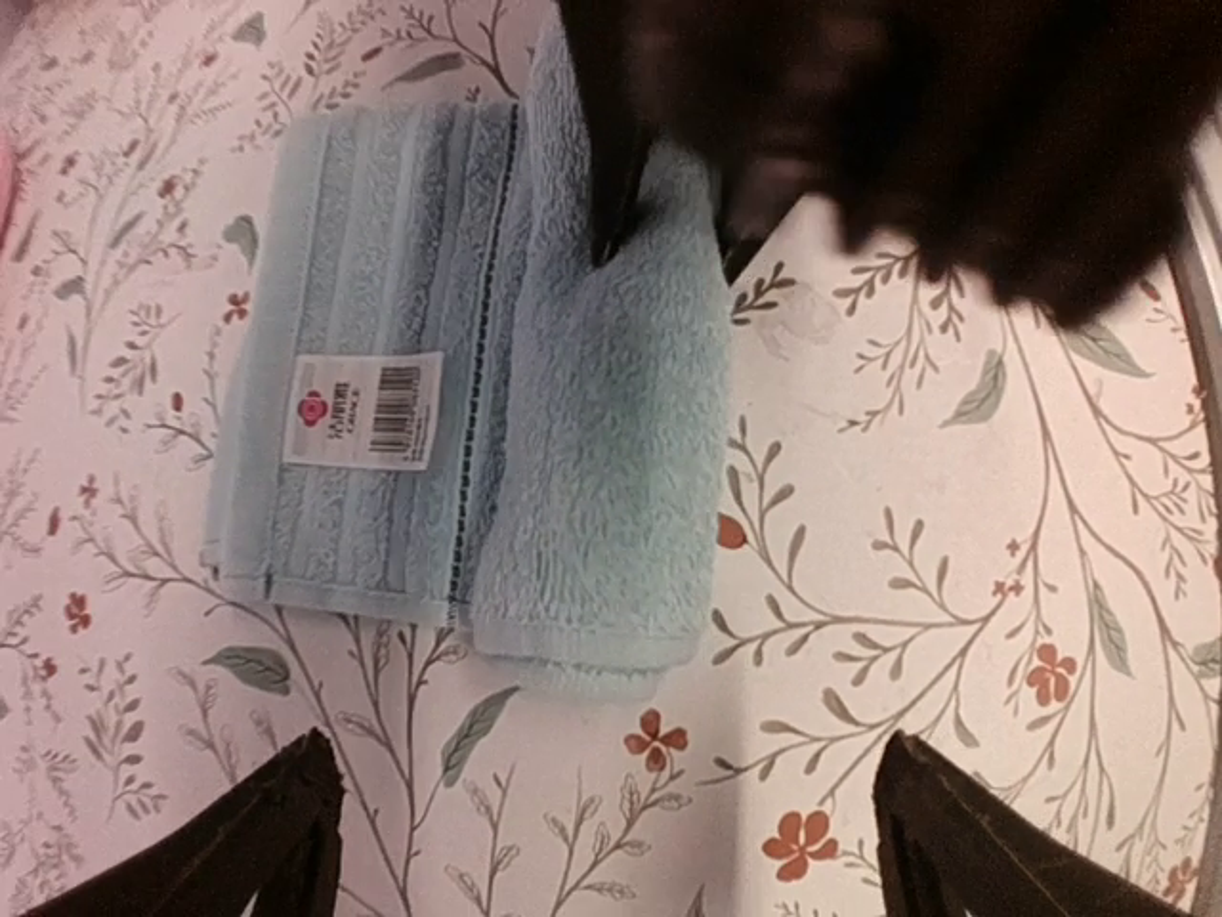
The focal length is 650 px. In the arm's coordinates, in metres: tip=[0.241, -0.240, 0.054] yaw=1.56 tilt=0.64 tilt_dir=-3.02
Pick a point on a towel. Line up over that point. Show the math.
Towel: at (537, 390)
Where the gripper would land: (631, 707)
Gap right in the image ≈ -0.019 m
Gap up in the image ≈ 0.072 m
Image right, in the arm's axes = (cos(yaw), sin(yaw)) = (cos(1.56), sin(1.56)) = (0.011, 1.000)
Image up, in the arm's axes = (-sin(yaw), cos(yaw)) = (-1.000, 0.011)
Move = gap right × image right + gap up × image up = -0.019 × (0.011, 1.000) + 0.072 × (-1.000, 0.011) = (-0.072, -0.018) m
Target = tip + move = (0.241, -0.240) + (-0.072, -0.018) = (0.169, -0.258) m
Distance to move = √((-0.072)² + (-0.018)²) = 0.074 m
Lined up to begin with (within 0.02 m)? 0.074 ≥ 0.02, so no
